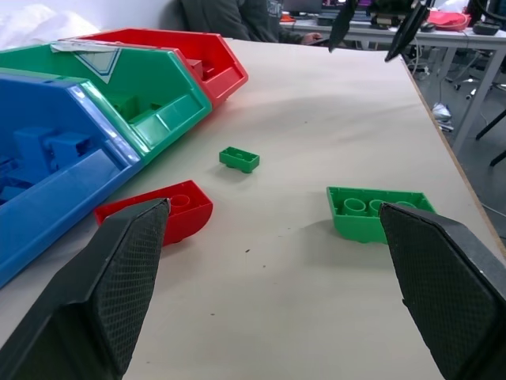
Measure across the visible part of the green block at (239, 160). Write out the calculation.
True size ≈ 3.3 cm
Endpoints: (220, 154), (258, 166)
Apparent size = √((258 - 220)² + (166 - 154)²) = 40 px
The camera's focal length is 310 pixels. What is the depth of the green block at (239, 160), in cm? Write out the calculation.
Depth = focal length · true size / apparent size = 310 · 3.3 / 40 = 25.6 cm
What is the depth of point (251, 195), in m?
0.234
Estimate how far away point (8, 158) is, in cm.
22.8
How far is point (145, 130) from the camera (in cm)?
23.1
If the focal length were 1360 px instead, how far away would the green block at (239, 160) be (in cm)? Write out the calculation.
Depth = focal length · true size / apparent size = 1360 · 3.3 / 40 = 112.2 cm
